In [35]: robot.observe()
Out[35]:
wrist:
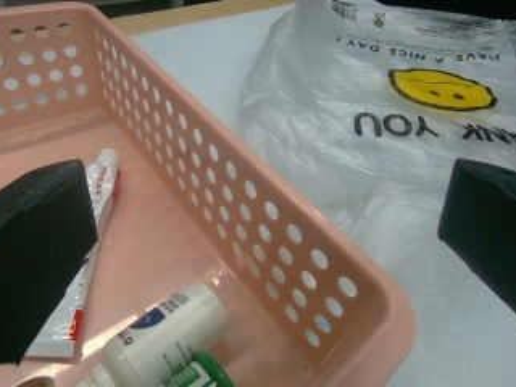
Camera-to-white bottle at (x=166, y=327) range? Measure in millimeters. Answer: 151 mm
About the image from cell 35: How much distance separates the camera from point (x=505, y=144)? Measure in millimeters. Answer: 338 mm
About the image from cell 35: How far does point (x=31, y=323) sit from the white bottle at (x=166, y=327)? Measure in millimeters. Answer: 96 mm
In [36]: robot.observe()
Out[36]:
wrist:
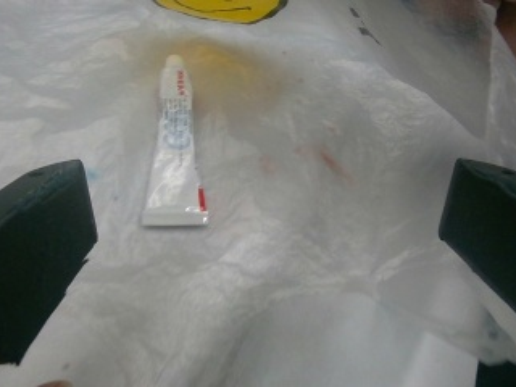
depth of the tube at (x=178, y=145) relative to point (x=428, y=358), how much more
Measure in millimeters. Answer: 33 mm
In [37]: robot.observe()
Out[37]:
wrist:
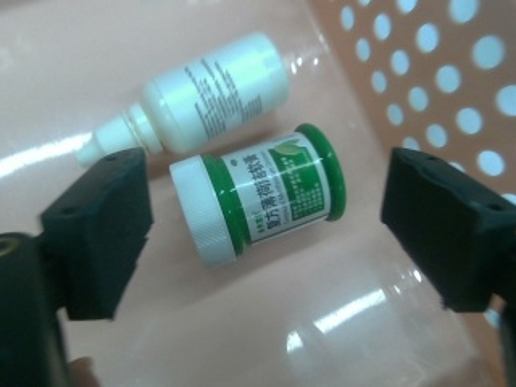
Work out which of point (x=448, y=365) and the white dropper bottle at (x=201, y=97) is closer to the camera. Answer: the white dropper bottle at (x=201, y=97)
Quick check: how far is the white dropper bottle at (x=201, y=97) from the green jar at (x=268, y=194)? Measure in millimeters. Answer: 43 mm
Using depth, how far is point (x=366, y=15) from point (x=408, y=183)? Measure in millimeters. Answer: 78 mm
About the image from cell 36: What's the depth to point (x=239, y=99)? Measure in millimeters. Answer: 258 mm
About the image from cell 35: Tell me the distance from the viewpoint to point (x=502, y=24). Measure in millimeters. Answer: 503 mm
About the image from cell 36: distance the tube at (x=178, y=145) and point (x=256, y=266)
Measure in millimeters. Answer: 85 mm
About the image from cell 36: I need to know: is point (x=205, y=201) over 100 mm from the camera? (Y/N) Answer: Y
